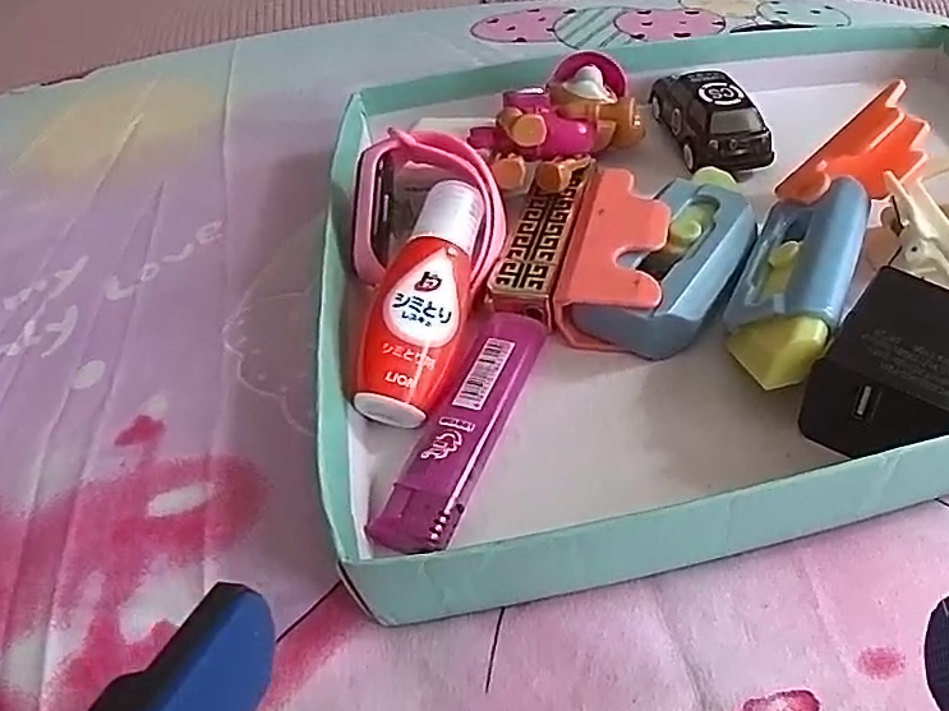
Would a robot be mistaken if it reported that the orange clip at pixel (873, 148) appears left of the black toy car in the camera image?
yes
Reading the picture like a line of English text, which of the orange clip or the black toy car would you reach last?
the orange clip
